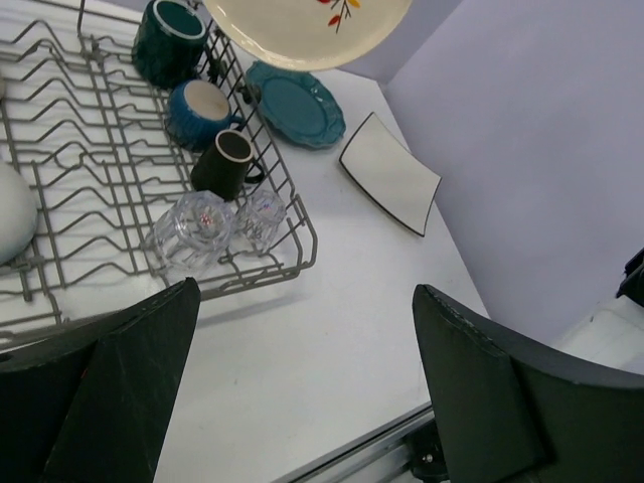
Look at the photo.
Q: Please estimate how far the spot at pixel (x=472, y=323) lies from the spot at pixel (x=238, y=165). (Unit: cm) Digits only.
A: 42.1
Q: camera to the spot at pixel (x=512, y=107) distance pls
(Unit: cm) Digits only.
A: 76.7
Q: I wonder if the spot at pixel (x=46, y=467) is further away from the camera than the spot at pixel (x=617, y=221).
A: No
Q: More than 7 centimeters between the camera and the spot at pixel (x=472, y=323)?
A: Yes
